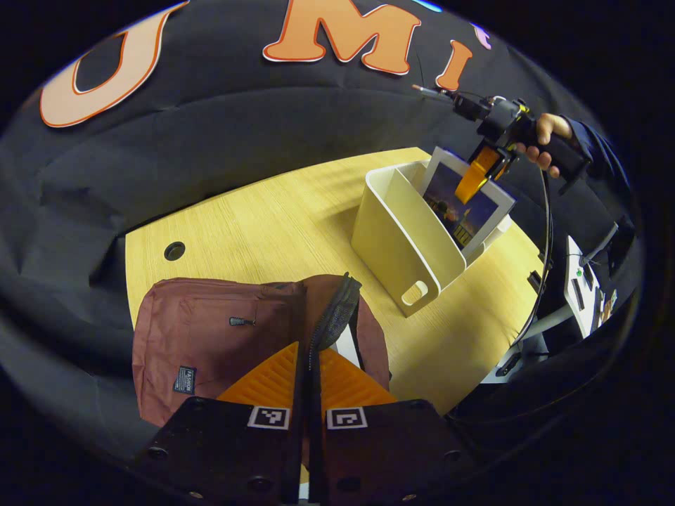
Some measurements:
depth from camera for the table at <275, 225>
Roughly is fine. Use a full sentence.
The distance from the camera to the table at <275, 225> comes out to 505 mm.
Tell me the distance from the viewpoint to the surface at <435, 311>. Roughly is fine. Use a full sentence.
The surface at <435, 311> appears at a camera distance of 439 mm.
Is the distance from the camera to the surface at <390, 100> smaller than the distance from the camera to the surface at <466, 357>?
no
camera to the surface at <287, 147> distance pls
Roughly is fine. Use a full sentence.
Seen from the camera, the surface at <287, 147> lies at a depth of 501 mm.
